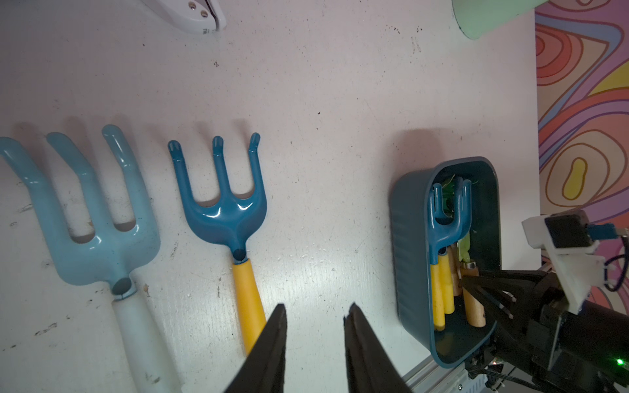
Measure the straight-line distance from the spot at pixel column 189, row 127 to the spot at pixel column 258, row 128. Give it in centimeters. About 6.1 centimeters
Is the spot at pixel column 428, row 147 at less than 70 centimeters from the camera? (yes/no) Yes
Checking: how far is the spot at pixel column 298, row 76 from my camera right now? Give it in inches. About 9.4 inches
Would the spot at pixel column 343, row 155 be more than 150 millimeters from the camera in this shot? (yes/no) Yes
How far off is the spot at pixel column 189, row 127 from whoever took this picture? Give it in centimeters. About 19.4 centimeters
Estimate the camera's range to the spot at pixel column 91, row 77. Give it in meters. About 0.164 meters
